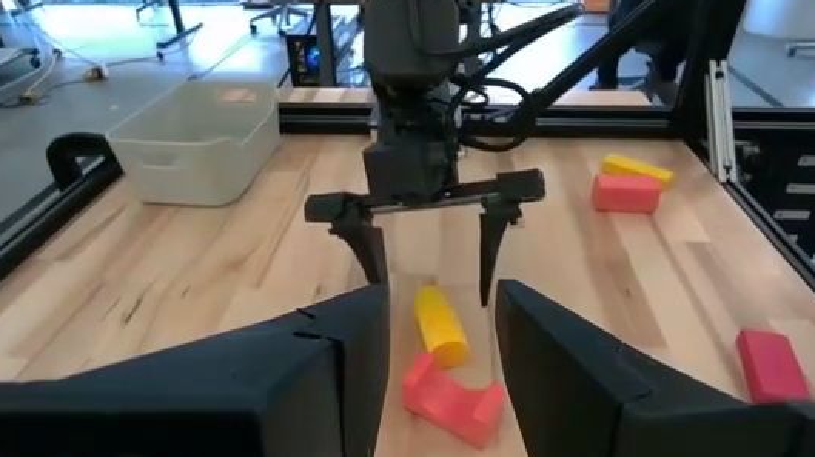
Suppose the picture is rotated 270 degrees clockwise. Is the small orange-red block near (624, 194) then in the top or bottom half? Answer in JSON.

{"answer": "top"}

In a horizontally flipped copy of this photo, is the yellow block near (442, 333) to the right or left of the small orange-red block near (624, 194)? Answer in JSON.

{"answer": "right"}

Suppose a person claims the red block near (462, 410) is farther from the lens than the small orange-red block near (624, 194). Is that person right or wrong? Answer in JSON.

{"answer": "wrong"}

